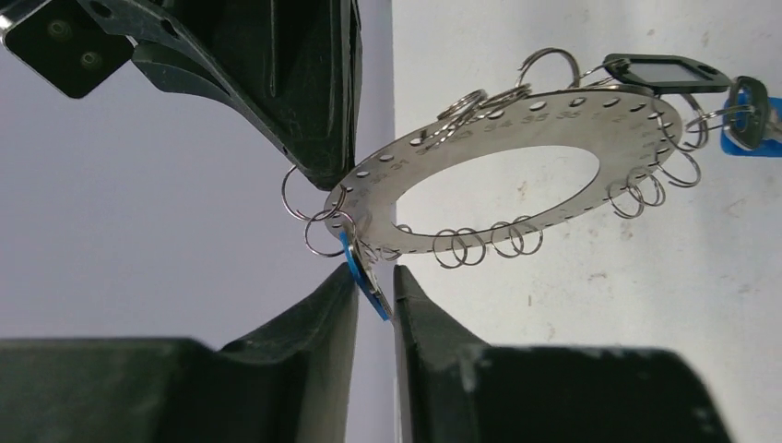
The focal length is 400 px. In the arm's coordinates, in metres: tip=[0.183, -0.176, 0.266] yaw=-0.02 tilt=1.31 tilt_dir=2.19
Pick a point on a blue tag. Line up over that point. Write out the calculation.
Blue tag: at (354, 267)
Where the gripper would land: (757, 256)
Error right in the image ≈ 0.021 m (as if seen from straight overhead; perspective puts the point's pixel left of the landing spot)
Error up in the image ≈ 0.004 m
Image right, in the arm's axes = (cos(yaw), sin(yaw)) = (cos(-0.02), sin(-0.02)) = (1.000, -0.020)
Image up, in the arm's axes = (-sin(yaw), cos(yaw)) = (0.020, 1.000)
Move = error right · image right + error up · image up = 0.021 · (1.000, -0.020) + 0.004 · (0.020, 1.000) = (0.021, 0.004) m
New position = tip + move = (0.183, -0.176) + (0.021, 0.004) = (0.204, -0.172) m
Length of the move = √(0.021² + 0.004²) = 0.021 m
Already lined up (within 0.02 m)? 0.021 ≥ 0.02, so no
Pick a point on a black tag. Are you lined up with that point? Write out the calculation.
Black tag: at (671, 74)
Where the gripper would land: (757, 256)
Error right in the image ≈ 0.063 m (as if seen from straight overhead; perspective puts the point's pixel left of the landing spot)
Error up in the image ≈ 0.064 m
Image right, in the arm's axes = (cos(yaw), sin(yaw)) = (cos(-0.02), sin(-0.02)) = (1.000, -0.020)
Image up, in the arm's axes = (-sin(yaw), cos(yaw)) = (0.020, 1.000)
Move = error right · image right + error up · image up = 0.063 · (1.000, -0.020) + 0.064 · (0.020, 1.000) = (0.064, 0.063) m
New position = tip + move = (0.183, -0.176) + (0.064, 0.063) = (0.247, -0.113) m
Length of the move = √(0.064² + 0.063²) = 0.090 m
Lined up (within 0.02 m)? 0.090 ≥ 0.02, so no
